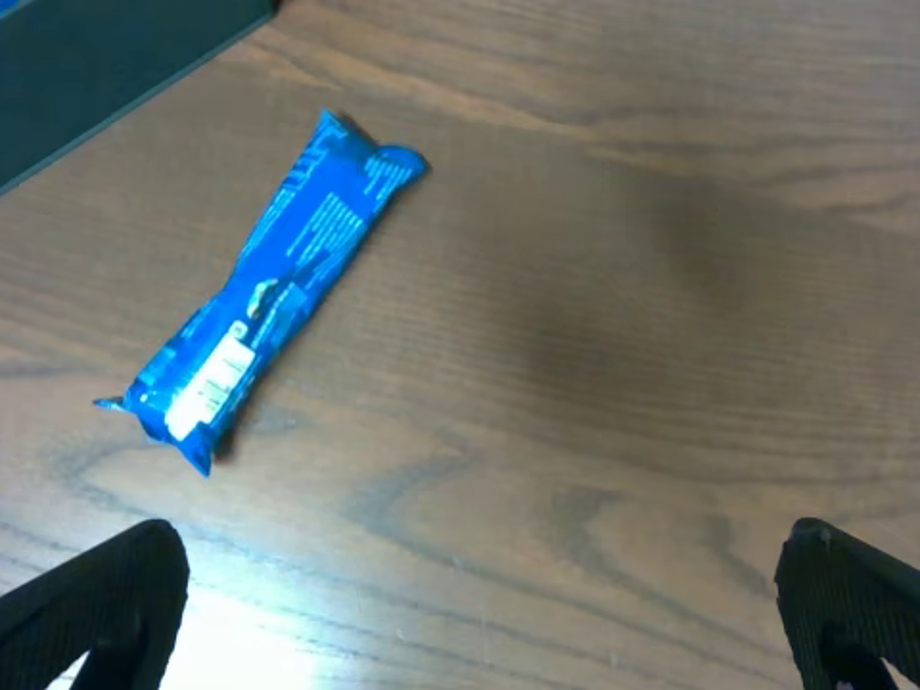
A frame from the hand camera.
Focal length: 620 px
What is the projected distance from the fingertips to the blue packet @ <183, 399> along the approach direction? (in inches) Estimated 6.3 in.
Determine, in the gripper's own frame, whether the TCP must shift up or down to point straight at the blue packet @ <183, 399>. You'd move down.
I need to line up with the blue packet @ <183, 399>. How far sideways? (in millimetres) 126 mm to the left, approximately.
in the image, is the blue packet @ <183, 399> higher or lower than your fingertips The blue packet @ <183, 399> is higher in the image.
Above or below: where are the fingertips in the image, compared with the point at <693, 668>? In the image, the fingertips are above the point at <693, 668>.
